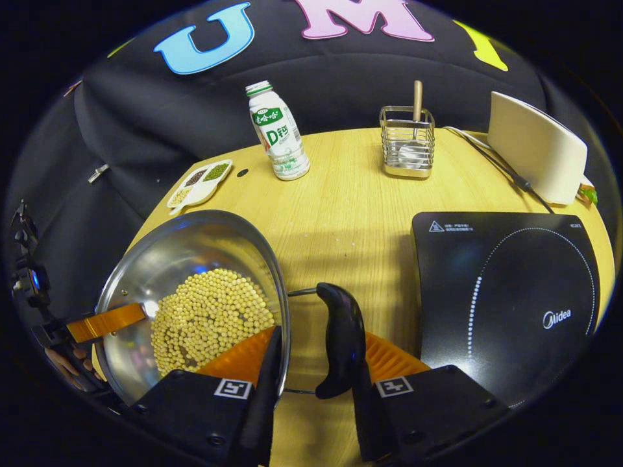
What's the depth of the point at 274,111 in this frame? 26 centimeters
What's the camera depth reading for the point at 370,359? 9 centimeters
For this photo, is the point at 387,293 or the point at 213,148 closer to the camera? the point at 387,293
Tell me the depth offset from the point at 344,174 to the point at 357,109. 17 centimeters
What's the distance from my viewpoint to the point at 364,387? 6 centimeters
